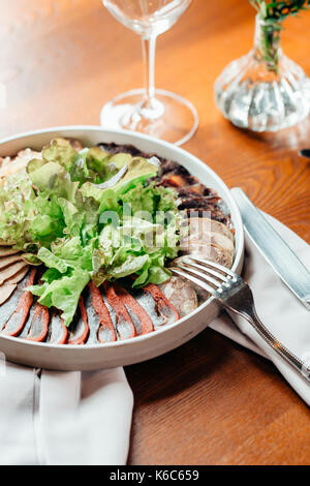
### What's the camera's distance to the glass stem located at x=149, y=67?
It's roughly 789 millimetres from the lens.

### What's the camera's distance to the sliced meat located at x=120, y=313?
It's roughly 594 millimetres from the lens.

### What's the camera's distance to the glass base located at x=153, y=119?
It's roughly 822 millimetres from the lens.

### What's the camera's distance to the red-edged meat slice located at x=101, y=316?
It's roughly 592 millimetres from the lens.

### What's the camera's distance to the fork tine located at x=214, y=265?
It's roughly 607 millimetres from the lens.

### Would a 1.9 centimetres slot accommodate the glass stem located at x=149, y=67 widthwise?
Yes.

